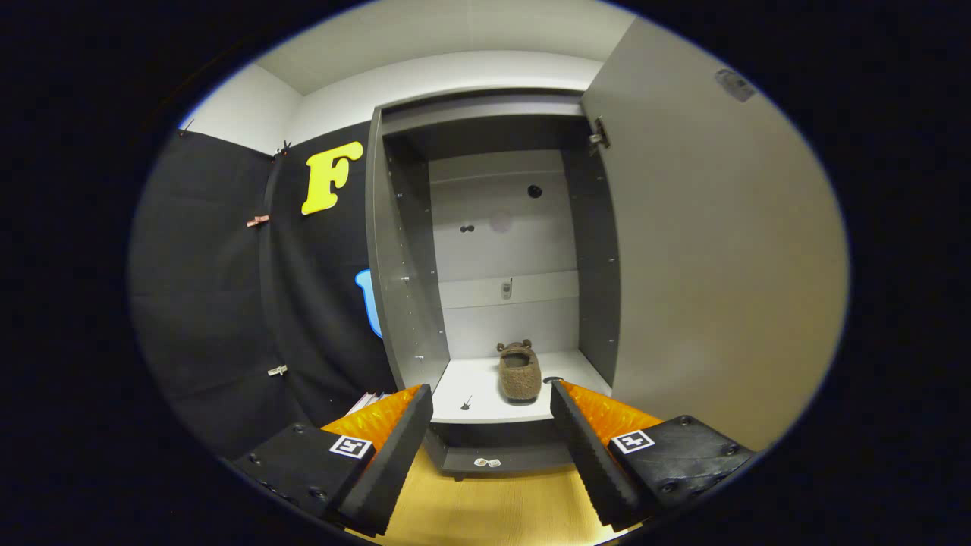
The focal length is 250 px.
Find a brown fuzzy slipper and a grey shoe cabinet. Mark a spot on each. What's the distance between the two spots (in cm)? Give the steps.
Brown fuzzy slipper: pixel (519, 371), depth ≈ 40.1 cm
Grey shoe cabinet: pixel (403, 303), depth ≈ 38.7 cm
Gap in the image plane ≈ 23.5 cm
Depth gap = 40.1 - 38.7 = 1.4 cm
Distance = √(gap in the image plane² + depth gap²) = √(23.5² + 1.4²) = 23.5 cm
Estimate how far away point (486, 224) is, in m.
0.60
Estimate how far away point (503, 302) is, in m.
0.62
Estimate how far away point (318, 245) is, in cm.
69.0
